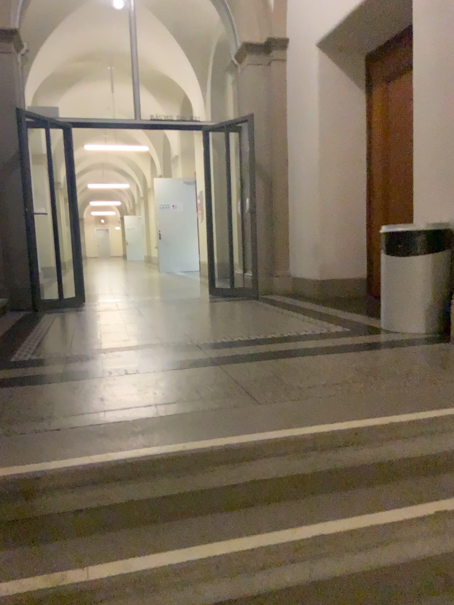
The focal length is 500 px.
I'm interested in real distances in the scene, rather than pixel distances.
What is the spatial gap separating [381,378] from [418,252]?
1.31 m

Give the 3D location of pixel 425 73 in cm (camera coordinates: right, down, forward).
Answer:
(139, -155, 347)

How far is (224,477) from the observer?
1619mm

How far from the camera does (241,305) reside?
189 inches

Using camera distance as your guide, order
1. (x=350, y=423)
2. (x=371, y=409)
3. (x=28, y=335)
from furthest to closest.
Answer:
(x=28, y=335), (x=371, y=409), (x=350, y=423)

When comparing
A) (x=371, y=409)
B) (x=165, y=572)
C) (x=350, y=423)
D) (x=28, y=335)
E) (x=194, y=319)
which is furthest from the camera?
(x=194, y=319)

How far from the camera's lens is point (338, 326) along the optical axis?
11.6 ft

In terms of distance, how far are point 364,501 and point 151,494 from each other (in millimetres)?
652

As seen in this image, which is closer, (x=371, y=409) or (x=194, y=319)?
(x=371, y=409)

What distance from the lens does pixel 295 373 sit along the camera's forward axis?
2.39 metres

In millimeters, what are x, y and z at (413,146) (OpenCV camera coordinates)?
(1373, -1093, 3652)

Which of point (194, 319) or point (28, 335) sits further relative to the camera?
point (194, 319)

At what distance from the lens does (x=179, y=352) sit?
2.94 meters

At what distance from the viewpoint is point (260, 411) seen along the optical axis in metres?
1.87

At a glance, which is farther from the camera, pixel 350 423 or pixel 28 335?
pixel 28 335

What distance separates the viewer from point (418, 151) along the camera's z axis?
363 cm

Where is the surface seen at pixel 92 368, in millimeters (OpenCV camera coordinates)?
(-703, 383, 2625)

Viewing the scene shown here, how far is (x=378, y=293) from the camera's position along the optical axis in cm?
352

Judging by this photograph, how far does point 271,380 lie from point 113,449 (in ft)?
3.01

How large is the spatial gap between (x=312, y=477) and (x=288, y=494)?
0.13 m

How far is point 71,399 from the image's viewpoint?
210 centimetres

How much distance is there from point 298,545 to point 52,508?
2.40 ft

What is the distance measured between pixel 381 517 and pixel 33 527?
3.23 feet
